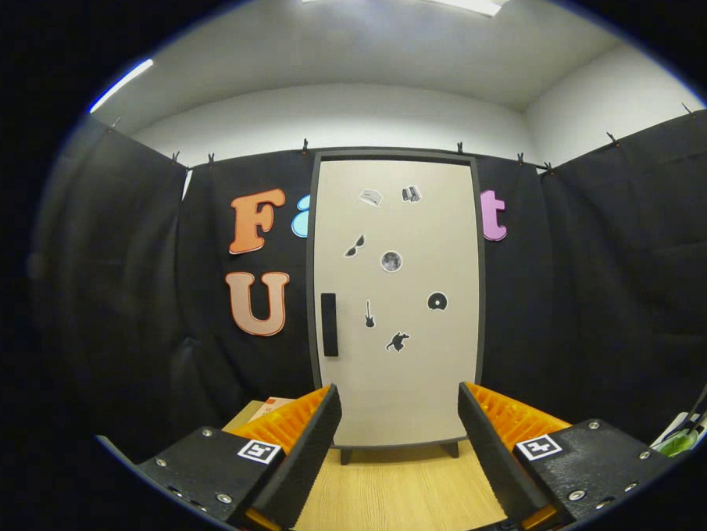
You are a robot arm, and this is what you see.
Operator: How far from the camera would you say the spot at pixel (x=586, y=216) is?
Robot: Approximately 848mm.
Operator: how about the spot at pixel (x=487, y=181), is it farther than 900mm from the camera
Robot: Yes.
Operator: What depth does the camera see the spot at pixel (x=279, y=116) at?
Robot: Approximately 1402mm.
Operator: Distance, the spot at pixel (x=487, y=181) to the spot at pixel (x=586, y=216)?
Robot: Approximately 582mm.
